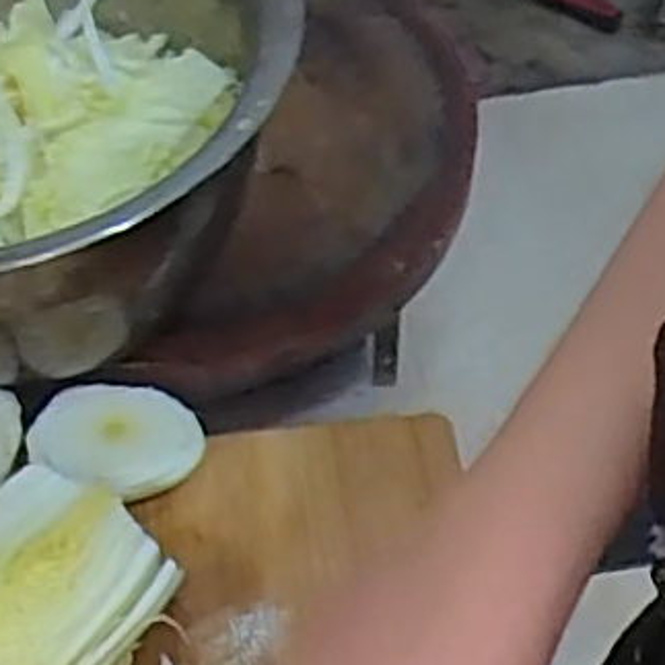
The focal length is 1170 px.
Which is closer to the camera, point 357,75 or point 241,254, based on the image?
point 241,254

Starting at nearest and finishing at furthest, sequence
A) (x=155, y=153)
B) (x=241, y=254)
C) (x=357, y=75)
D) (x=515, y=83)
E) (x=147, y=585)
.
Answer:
(x=147, y=585) < (x=155, y=153) < (x=241, y=254) < (x=357, y=75) < (x=515, y=83)

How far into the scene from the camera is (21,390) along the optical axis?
57.2 cm

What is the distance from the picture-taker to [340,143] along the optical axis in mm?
708

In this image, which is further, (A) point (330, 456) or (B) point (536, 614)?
(A) point (330, 456)

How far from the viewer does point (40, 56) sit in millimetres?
576

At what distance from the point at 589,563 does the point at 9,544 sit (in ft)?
0.850

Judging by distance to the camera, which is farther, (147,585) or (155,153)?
(155,153)

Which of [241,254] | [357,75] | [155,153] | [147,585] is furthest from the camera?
[357,75]

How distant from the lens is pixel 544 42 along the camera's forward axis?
86.36 inches

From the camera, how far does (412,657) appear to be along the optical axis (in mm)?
352

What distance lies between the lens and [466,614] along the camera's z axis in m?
0.351

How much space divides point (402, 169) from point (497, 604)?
1.240ft

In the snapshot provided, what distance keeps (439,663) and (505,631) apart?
2.2 centimetres

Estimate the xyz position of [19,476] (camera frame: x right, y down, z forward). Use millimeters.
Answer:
(-141, 65, 516)

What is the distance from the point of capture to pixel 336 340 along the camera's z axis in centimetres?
63.7

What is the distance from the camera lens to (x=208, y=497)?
1.852 feet

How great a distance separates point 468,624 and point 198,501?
0.778 feet

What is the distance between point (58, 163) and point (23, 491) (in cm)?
15.2

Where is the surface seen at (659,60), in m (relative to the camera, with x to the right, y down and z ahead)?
(0.598, -0.497, 2.251)

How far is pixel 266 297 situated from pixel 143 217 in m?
0.184

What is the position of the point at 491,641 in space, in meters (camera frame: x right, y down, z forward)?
(0.048, 0.093, 0.351)

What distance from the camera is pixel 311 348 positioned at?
24.94 inches
